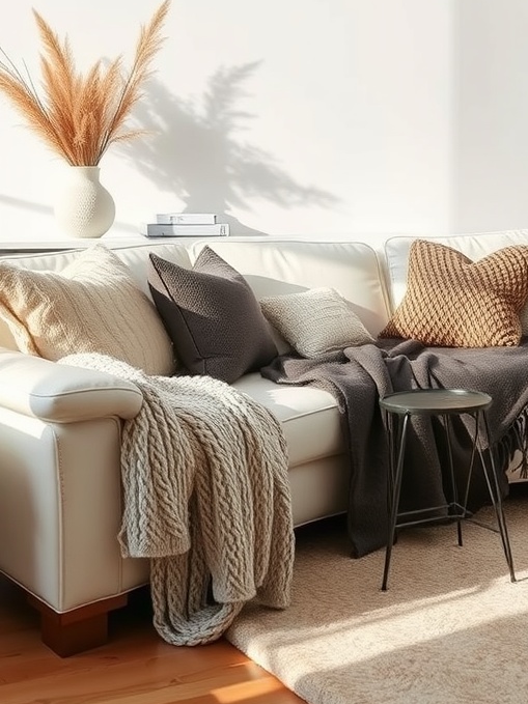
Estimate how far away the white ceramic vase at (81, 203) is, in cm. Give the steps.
Endpoints: (84, 166), (84, 240)
Real span ≈ 25.7 cm
Span in pixels = 240 − 166 = 74 px
Focal length ≈ 1030 px
Depth = focal length × real span ÷ span in pixels = 1030 × 25.7 ÷ 74 = 357.7 cm
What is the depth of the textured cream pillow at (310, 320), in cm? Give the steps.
Endpoints: (261, 300), (373, 341)
Real span ≈ 37.6 cm
Span in pixels = √((373 − 261)² + (341 − 300)²) = 119 px
Depth = focal length × real span ÷ span in pixels = 1030 × 37.6 ÷ 119 = 325.4 cm
